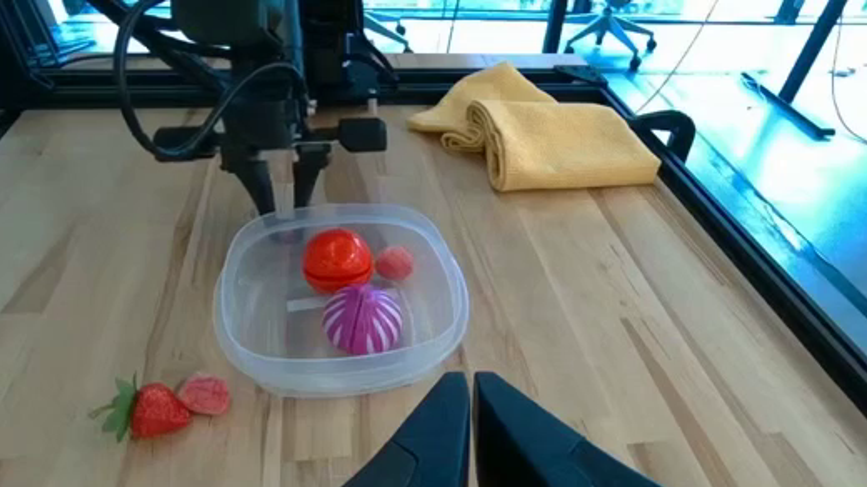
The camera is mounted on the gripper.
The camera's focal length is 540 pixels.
| left/right shift for the purple-and-white striped toy at (x=364, y=316) | left: 53 mm |
| left/right shift for the fruit at (x=204, y=397) | left: 154 mm |
| left/right shift for the red tomato-like toy at (x=337, y=259) | left: 77 mm |
| left/right shift for the strawberry at (x=144, y=407) | left: 183 mm |
| TCP to the purple-and-white striped toy at (x=364, y=316) along tool axis | 265 mm |
| the strawberry at (x=144, y=407) forward offset from the gripper tips along the approach axis | 191 mm |
